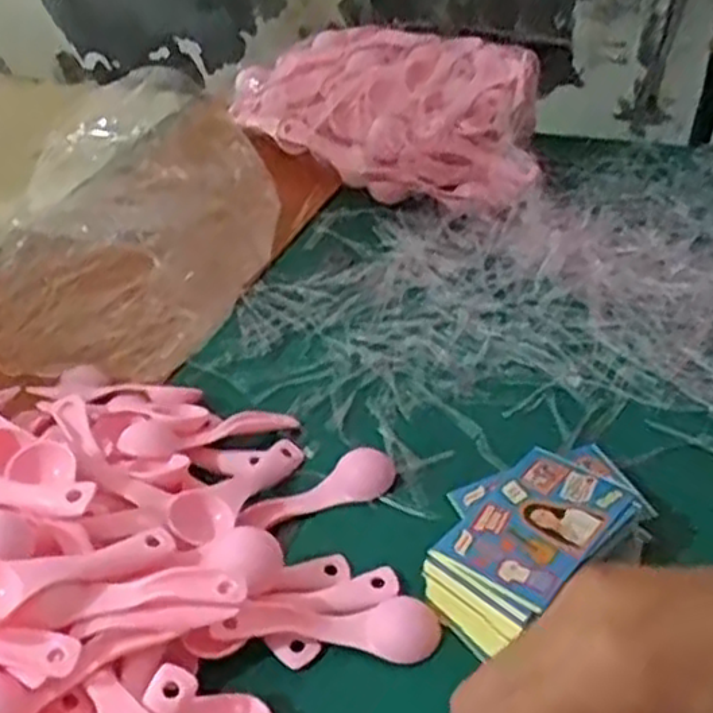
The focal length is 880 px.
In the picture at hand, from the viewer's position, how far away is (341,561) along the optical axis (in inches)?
18.83

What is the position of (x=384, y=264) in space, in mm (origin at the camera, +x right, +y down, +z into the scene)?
(22, -70, 685)

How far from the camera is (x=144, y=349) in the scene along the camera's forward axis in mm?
635

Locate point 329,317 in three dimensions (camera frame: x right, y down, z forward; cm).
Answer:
(-2.0, -2.9, 65.7)

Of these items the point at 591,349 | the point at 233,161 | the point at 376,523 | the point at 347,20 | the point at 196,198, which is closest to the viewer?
the point at 376,523

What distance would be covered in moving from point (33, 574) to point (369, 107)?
20.55 inches

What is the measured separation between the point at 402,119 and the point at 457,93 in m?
0.05

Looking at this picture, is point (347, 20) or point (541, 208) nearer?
point (541, 208)

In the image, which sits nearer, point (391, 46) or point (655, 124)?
point (391, 46)

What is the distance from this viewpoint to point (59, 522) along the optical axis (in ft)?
1.43

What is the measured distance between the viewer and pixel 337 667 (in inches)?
17.00

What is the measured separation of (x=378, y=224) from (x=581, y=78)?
63.6 centimetres

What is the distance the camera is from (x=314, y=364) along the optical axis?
621 millimetres

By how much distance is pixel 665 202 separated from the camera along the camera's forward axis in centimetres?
71.3

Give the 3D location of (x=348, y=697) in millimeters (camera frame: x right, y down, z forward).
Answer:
(-4, 164, 421)

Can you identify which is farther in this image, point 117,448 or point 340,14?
point 340,14

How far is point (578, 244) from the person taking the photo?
66.4 centimetres

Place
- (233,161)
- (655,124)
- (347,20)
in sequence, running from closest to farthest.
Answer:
(233,161)
(655,124)
(347,20)

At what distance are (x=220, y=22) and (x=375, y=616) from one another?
1236 mm

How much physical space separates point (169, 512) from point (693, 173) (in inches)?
20.86

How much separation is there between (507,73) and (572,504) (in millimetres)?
437

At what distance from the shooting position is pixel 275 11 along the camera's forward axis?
1403 millimetres

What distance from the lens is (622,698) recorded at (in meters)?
0.20
